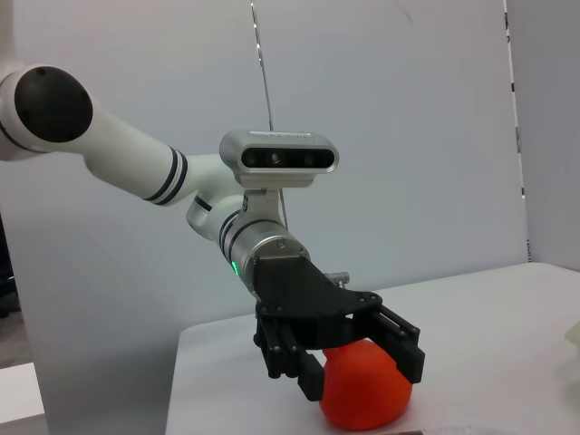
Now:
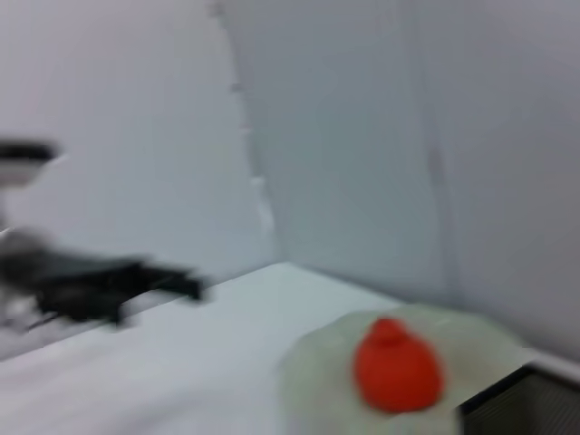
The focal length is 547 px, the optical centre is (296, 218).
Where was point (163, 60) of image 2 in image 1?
[438, 40]
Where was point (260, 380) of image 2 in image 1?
[539, 357]
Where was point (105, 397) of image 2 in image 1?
hidden
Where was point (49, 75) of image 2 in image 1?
[334, 54]
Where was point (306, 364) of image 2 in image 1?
out of view
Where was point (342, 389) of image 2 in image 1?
out of view
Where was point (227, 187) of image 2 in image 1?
[488, 173]
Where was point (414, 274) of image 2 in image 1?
out of view
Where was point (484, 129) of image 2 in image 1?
out of view
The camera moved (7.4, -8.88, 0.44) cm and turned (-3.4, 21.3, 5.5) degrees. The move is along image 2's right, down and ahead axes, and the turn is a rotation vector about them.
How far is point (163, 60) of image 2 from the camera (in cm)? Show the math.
Same point in image 1: (438, 40)
Lens distortion: small
With the camera's turn undone = (438, 40) rotated by (3.4, -21.3, -5.5) degrees = (213, 4)
Shift in y = 4 - 60 = -56 px
Pixels from centre = 4 - 218 = -214 px
Depth = (focal length × move down - pixels from centre × move ahead) / shift = (547 × (-8.88) - (-214) × 0.44) / (-56) = (-4857.36 - (-94.16)) / (-56) = -4763.2 / (-56) = 85.1 cm
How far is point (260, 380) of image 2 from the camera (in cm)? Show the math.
Same point in image 1: (539, 357)
Lens distortion: small
With the camera's turn undone = (539, 357) rotated by (3.4, -21.3, -5.5) degrees = (329, 300)
Shift in y = 300 - 380 = -80 px
Pixels from centre = 300 - 218 = 82 px
Depth = (focal length × move down - pixels from centre × move ahead) / shift = (547 × (-8.88) - 82 × 0.44) / (-80) = (-4857.36 - 36.08) / (-80) = -4893.44 / (-80) = 61.2 cm
